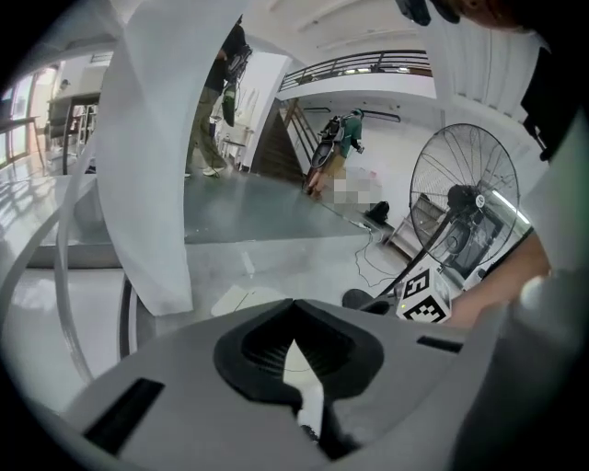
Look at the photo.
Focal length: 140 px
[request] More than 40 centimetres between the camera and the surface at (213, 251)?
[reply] Yes.
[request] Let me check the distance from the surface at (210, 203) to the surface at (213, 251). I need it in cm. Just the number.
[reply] 45.5
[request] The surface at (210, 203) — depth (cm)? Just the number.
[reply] 92.6
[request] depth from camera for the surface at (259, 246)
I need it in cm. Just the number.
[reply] 81.5
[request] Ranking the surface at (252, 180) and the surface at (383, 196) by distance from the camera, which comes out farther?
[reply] surface at (383, 196)
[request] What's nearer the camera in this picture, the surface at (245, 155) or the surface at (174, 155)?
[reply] surface at (174, 155)
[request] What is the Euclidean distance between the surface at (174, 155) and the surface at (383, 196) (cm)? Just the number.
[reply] 384.1
